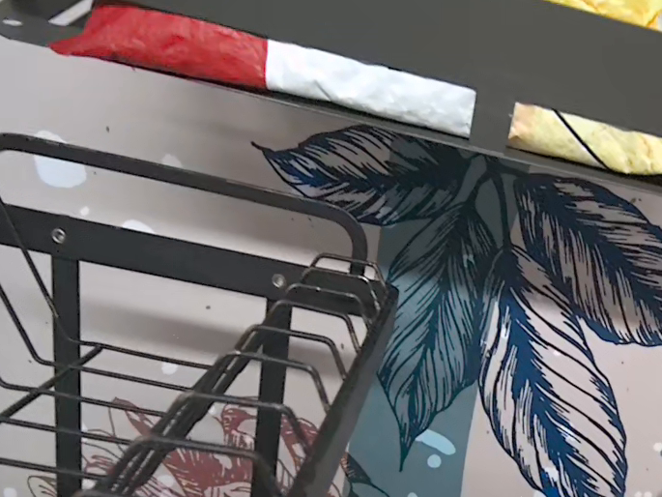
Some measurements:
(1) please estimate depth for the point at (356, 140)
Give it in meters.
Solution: 0.439 m
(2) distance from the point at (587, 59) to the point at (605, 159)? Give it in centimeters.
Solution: 3.8 cm
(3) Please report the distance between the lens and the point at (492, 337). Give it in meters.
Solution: 0.442 m
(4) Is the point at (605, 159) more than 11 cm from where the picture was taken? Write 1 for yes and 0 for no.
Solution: 1
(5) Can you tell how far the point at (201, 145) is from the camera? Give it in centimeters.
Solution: 46.3 cm
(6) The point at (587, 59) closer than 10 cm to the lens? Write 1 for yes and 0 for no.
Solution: 0
